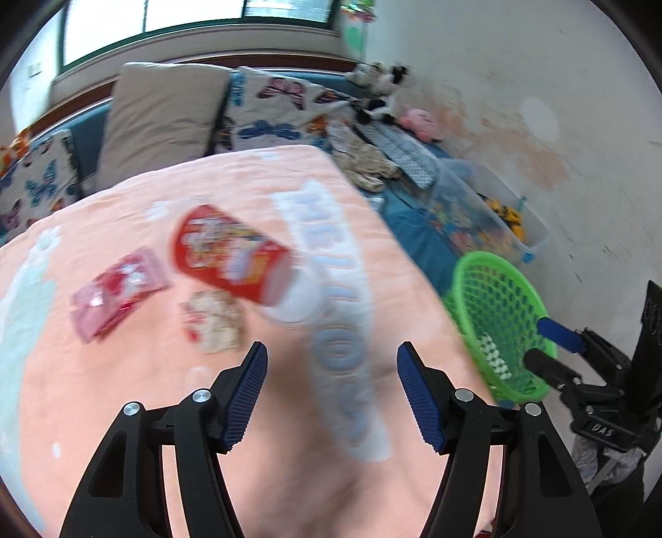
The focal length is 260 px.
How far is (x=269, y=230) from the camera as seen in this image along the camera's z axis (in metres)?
0.324

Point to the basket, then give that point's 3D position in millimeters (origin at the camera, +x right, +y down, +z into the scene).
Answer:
[496, 323], at (354, 88, 455)

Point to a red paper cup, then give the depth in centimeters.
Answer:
(231,256), 19.9 centimeters

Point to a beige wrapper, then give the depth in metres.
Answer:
(212,320), 0.194 metres

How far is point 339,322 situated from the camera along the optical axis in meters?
0.270

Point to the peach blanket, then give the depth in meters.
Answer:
(124, 372), 0.181 meters

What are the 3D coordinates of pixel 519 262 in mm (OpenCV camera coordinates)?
(599, -60, 643)

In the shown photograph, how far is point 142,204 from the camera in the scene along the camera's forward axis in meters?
0.308

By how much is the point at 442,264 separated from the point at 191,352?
2.547 ft

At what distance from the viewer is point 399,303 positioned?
0.297 meters

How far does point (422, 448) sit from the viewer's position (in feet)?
0.664

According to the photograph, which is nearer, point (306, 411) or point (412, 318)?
point (306, 411)

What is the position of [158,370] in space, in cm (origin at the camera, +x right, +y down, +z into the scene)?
(-16.6, 8.6, 19.4)

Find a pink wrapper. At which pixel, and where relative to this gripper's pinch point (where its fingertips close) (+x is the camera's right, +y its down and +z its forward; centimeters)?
(117, 293), offset (-22.6, -2.2, 7.1)

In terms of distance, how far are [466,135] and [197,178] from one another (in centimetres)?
106.6

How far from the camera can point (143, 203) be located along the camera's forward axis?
31.0 centimetres

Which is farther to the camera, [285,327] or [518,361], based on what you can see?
[518,361]

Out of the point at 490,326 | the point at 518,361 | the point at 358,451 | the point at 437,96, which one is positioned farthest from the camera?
the point at 437,96

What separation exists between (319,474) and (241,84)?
1187mm

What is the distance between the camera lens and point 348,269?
31.4 centimetres

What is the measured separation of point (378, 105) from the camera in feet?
3.324

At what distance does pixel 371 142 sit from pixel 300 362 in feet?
3.702

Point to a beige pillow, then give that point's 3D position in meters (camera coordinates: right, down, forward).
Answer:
(161,120), at (-0.628, -0.599, 0.650)
